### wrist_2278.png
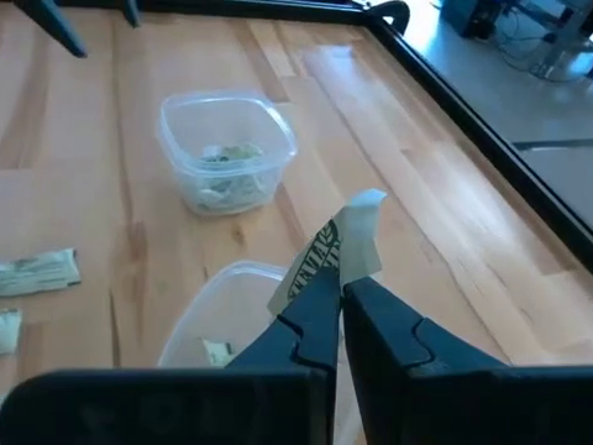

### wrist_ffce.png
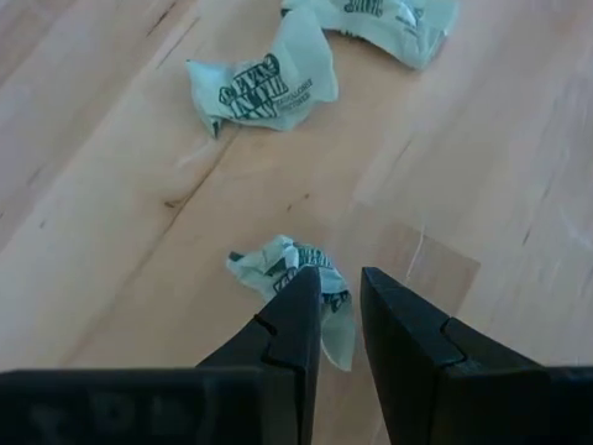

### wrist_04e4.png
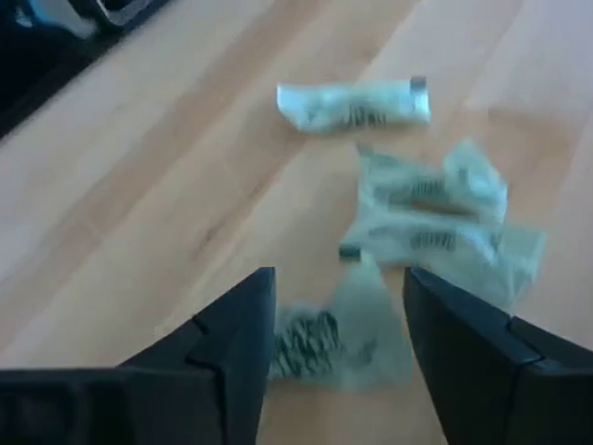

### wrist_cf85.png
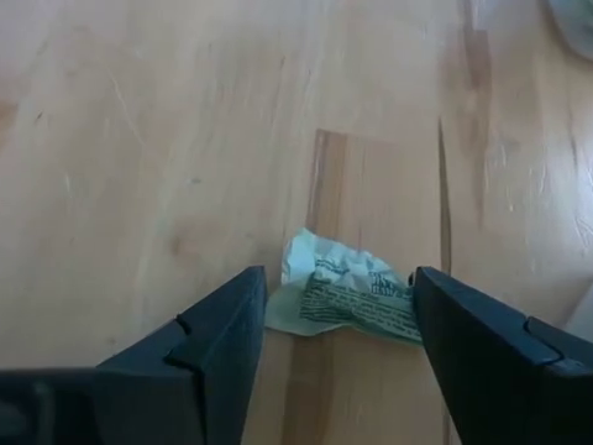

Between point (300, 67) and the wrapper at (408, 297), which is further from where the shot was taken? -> Point (300, 67)
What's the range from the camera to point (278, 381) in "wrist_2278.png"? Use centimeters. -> 3.5 centimeters
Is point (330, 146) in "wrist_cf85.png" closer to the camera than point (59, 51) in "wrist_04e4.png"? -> Yes
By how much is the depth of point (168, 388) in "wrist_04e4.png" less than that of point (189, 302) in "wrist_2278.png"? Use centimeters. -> 20.4 centimeters
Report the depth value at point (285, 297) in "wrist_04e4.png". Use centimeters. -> 12.7 centimeters
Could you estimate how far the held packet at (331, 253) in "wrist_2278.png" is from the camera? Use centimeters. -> 10.6 centimeters
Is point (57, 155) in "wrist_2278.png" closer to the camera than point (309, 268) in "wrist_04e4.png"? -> No
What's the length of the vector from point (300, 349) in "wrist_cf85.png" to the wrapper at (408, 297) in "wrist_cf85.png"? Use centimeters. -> 3.2 centimeters
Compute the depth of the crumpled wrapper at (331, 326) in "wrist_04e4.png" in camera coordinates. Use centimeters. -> 10.5 centimeters
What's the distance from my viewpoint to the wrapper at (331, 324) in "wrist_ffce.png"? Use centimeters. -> 11.0 centimeters
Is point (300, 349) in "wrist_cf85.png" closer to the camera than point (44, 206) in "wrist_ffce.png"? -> Yes
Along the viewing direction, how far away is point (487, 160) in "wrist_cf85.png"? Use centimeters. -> 14.0 centimeters
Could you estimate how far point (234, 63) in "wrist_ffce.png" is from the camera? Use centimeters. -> 14.3 centimeters
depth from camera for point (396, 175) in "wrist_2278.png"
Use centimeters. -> 36.5 centimeters
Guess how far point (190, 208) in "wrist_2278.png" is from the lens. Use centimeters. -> 29.0 centimeters
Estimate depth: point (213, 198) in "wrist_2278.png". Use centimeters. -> 27.2 centimeters
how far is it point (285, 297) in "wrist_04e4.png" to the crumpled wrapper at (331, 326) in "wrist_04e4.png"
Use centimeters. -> 2.6 centimeters
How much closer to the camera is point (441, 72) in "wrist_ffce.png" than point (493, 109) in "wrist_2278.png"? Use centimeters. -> 228.5 centimeters
